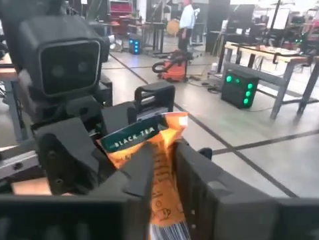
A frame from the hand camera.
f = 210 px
> which direction should the robot hand go, and how much, to face the sachet seen at 158,167 straight on
Give it in centimetres.
Left: 0.2 centimetres, then down: 0.3 centimetres.
> From this vantage point, how far off is the sachet seen at 158,167 (centimetres)?
10.4 centimetres.
